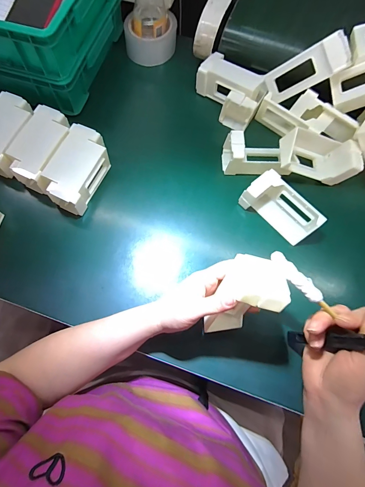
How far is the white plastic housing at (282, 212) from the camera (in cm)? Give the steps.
Edge pixels: (252, 182), (309, 235)
Physical size ≈ 11.8 cm
Size in the image = √((309 − 252)² + (235 − 182)²) = 78 px
Focal length ≈ 280 px
Distance = focal length × physical size ÷ size in the image = 280 × 11.8 ÷ 78 = 42.4 cm
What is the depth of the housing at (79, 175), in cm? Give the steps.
Edge pixels: (97, 132), (55, 204)
Physical size ≈ 13.7 cm
Size in the image = √((97 − 55)² + (204 − 132)²) = 83 px
Distance = focal length × physical size ÷ size in the image = 280 × 13.7 ÷ 83 = 46.2 cm
